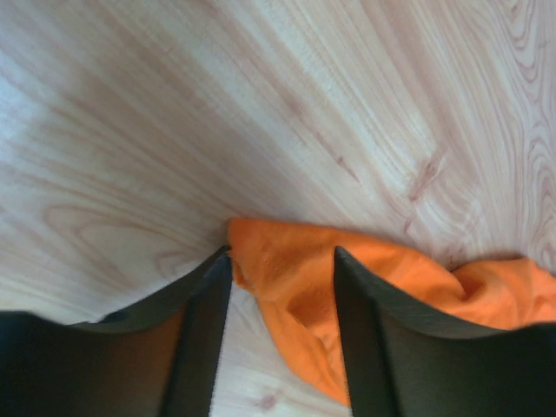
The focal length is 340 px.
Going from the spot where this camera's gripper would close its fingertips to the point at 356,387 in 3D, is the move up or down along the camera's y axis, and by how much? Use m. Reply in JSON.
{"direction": "down", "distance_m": 0.032}

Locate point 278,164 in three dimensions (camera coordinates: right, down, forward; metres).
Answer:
(-0.002, -0.020, 0.146)

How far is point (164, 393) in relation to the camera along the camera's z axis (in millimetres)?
67

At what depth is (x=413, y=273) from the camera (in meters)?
0.197

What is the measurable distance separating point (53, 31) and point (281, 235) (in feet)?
0.344

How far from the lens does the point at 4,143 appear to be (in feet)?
0.319

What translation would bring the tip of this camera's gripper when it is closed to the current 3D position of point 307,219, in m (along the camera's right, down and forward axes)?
(0.013, -0.016, 0.018)

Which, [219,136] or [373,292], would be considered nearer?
[373,292]

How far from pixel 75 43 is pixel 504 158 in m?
0.254

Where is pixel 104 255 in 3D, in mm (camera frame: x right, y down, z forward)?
(-66, 17, 125)

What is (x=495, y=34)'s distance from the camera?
18.0 cm

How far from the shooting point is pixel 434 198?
0.693 feet

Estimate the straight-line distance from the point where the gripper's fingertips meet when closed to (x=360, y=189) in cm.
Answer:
5.9

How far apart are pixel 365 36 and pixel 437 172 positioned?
98 mm

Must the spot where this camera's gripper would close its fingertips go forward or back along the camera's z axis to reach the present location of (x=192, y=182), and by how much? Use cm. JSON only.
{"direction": "back", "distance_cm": 1.9}

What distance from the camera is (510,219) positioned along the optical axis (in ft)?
0.905

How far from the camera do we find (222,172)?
13.5cm

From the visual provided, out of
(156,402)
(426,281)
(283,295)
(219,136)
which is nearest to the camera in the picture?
(156,402)

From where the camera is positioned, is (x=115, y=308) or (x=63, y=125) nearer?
(x=63, y=125)

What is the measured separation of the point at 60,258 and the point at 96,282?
0.64 inches

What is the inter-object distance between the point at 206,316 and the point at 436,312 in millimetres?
63

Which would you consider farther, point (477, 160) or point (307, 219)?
point (477, 160)

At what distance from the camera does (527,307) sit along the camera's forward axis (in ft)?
0.922

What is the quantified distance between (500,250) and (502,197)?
61 mm

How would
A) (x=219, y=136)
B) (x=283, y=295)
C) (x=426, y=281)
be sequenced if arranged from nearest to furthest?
(x=219, y=136) → (x=283, y=295) → (x=426, y=281)

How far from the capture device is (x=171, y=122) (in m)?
0.118

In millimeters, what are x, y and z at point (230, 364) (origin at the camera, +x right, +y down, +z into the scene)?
(-29, 82, 181)
